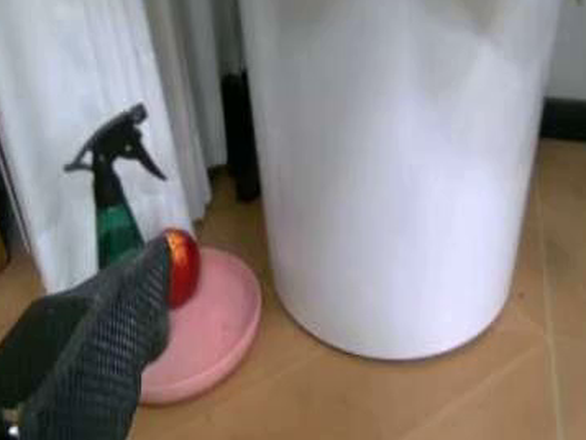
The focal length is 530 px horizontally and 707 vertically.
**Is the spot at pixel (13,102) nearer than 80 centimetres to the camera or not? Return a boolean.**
True

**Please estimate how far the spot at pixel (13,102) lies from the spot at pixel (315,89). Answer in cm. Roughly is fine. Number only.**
36

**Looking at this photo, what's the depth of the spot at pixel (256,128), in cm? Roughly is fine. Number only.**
67

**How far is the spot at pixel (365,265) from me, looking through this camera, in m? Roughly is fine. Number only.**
0.60

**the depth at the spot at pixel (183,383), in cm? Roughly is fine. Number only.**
64

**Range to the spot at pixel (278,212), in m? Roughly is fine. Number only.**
0.67

